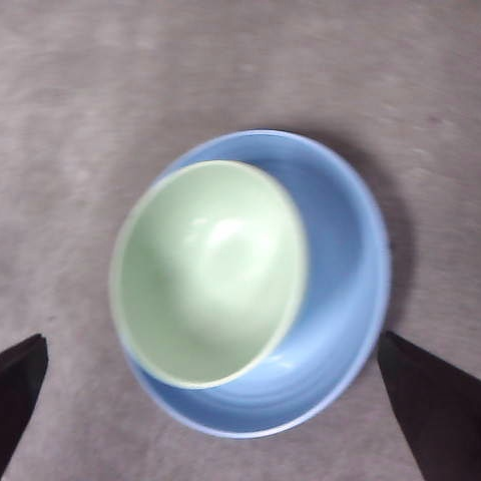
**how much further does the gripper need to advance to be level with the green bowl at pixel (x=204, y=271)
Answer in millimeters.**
Counting only the direction the gripper points, the green bowl at pixel (x=204, y=271) is ahead of the jaw tips by 201 mm.

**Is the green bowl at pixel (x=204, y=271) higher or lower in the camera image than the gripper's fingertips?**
In the camera image, the green bowl at pixel (x=204, y=271) appears higher than the gripper's fingertips.

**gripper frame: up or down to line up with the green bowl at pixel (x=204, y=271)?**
In the gripper's own frame, the vertical direction toward the green bowl at pixel (x=204, y=271) is down.

